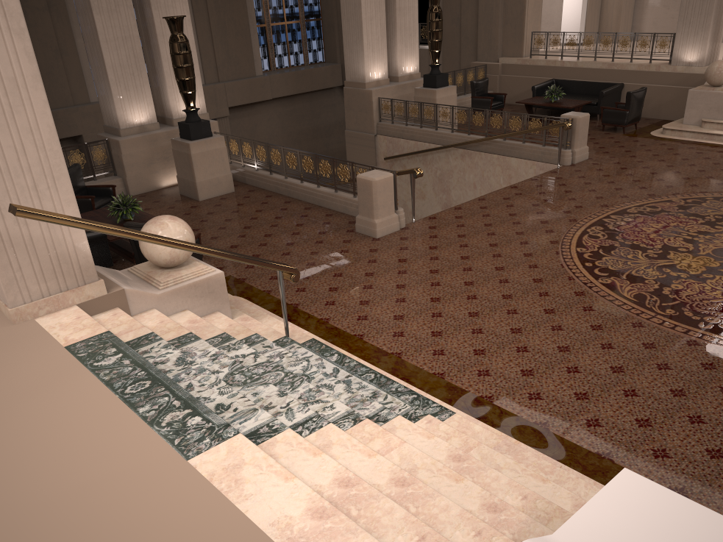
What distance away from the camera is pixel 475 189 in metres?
13.5

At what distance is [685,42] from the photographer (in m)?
14.3

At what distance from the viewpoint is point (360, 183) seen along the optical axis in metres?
8.98

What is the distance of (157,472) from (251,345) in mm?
2298

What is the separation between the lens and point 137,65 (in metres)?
11.6

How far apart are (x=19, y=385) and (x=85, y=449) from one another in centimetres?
99

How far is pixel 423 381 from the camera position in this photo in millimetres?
5645

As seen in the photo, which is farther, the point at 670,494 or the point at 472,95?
the point at 472,95

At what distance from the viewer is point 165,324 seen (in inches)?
213

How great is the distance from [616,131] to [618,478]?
12.3m

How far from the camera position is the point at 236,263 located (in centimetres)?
849

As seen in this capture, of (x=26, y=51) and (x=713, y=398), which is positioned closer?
(x=26, y=51)

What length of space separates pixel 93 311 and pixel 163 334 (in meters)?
0.64

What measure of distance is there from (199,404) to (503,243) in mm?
5645

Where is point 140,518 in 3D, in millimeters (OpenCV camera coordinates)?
(-1045, 1164, 2951)

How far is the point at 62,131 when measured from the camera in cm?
1712

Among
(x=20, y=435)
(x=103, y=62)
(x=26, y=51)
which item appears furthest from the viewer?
(x=103, y=62)

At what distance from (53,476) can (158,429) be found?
1.90 ft

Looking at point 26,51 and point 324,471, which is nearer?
point 324,471

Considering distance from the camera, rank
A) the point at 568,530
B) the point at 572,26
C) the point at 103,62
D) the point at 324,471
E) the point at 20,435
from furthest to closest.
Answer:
the point at 572,26
the point at 103,62
the point at 20,435
the point at 324,471
the point at 568,530

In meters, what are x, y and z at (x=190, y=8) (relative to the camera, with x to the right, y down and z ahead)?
(-4.78, -7.27, 19.06)

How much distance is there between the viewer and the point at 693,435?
4.73 meters

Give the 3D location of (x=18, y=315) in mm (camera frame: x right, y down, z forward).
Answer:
(-2631, 340, 4974)
